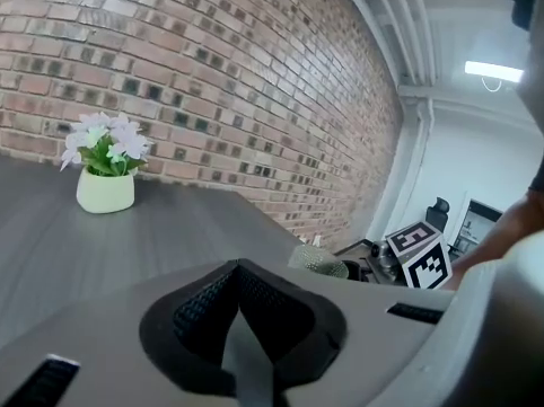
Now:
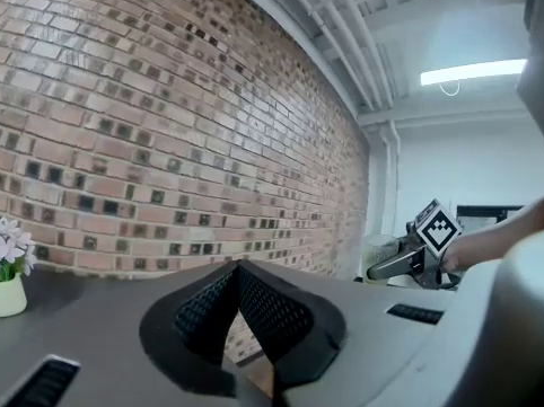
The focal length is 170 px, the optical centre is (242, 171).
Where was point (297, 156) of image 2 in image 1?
[342, 109]
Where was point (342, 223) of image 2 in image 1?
[365, 183]
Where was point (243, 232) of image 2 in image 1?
[293, 165]
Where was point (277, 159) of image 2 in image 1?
[327, 108]
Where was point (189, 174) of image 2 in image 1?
[262, 106]
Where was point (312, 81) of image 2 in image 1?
[363, 43]
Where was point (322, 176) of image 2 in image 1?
[358, 133]
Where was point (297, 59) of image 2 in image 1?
[353, 19]
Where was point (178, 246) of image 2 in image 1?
[247, 165]
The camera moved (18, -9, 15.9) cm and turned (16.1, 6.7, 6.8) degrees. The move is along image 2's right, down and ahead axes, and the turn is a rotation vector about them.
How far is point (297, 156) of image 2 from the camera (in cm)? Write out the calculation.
Match in image 1: (342, 109)
Lens distortion: too large to triangulate
Estimated depth ≈ 107.9 cm
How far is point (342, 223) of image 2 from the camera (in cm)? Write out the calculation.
Match in image 1: (365, 183)
Lens distortion: too large to triangulate
Estimated depth ≈ 164.6 cm
